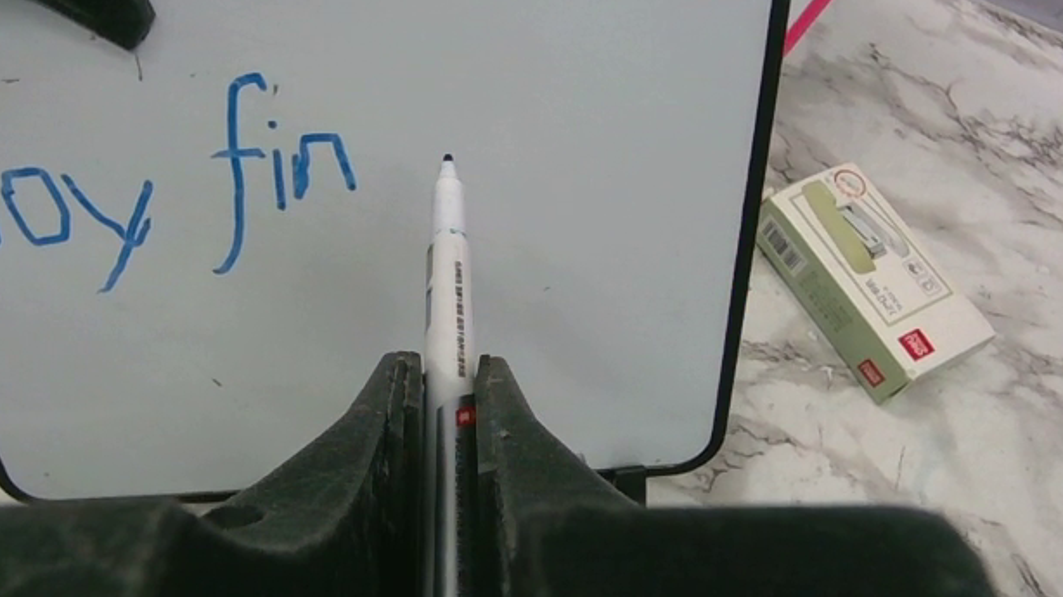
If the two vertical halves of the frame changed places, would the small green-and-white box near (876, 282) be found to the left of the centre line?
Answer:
yes
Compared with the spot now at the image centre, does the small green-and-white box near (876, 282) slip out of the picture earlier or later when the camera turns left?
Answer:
earlier
